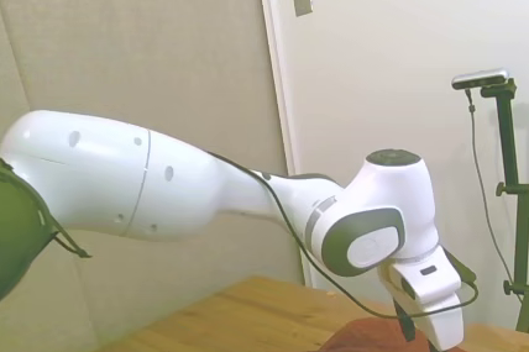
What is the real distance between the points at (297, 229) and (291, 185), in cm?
6.1
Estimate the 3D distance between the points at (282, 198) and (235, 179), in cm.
8.1
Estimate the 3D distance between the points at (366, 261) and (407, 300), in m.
0.158
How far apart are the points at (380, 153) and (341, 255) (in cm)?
14.2
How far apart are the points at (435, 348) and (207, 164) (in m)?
0.419
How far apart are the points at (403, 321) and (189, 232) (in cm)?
43.5
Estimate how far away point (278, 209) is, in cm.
64.3
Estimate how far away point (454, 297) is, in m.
0.621
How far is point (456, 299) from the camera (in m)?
0.620
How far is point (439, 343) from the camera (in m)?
0.627
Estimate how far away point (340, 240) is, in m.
0.559
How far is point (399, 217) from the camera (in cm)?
58.1
